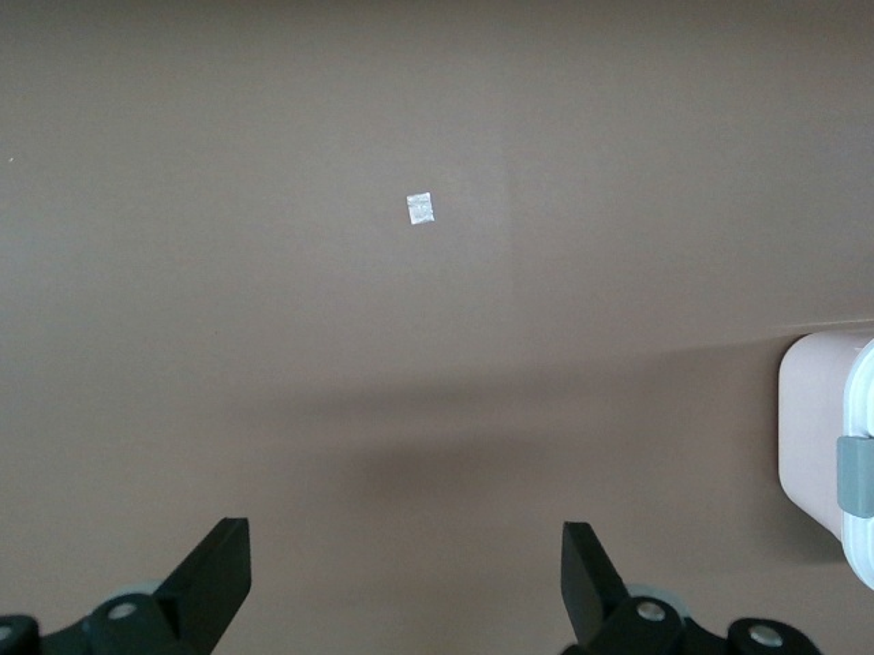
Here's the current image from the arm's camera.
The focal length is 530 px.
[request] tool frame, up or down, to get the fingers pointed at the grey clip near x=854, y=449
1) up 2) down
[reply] 2
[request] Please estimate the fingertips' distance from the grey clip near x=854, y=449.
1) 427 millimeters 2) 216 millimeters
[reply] 1
